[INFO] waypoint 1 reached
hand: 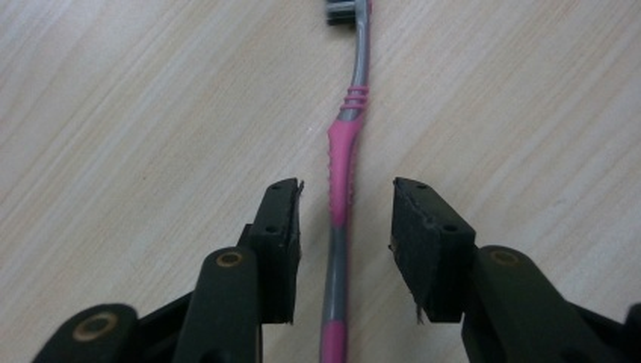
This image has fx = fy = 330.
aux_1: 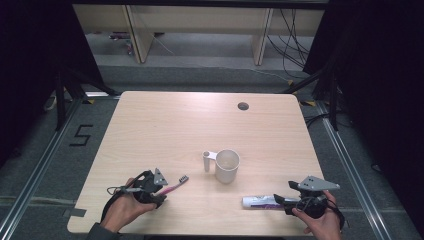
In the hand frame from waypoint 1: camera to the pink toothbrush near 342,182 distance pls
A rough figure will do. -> 120mm
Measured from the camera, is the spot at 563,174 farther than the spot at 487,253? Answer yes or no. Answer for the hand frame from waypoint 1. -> yes
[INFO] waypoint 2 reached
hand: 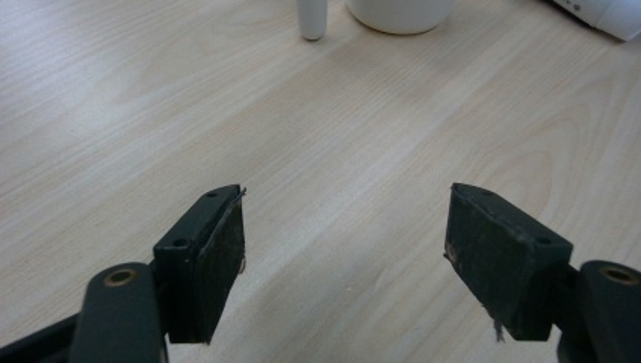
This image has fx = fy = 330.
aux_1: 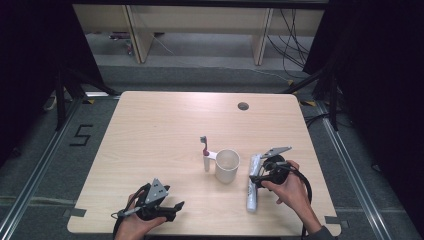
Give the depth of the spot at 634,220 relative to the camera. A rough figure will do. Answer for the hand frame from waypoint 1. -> 111mm
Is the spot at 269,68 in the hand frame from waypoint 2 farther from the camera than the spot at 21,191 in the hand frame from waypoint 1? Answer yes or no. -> yes
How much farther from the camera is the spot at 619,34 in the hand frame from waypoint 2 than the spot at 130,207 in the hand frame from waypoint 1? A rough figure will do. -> 69mm
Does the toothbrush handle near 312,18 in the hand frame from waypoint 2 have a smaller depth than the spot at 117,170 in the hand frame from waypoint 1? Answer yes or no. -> no
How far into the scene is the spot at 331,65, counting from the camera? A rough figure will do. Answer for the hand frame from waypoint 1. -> 130mm
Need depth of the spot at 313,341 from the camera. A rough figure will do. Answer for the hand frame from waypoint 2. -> 118mm
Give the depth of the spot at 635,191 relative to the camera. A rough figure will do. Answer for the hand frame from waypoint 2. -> 149mm
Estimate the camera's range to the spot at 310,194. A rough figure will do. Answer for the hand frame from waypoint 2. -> 150mm
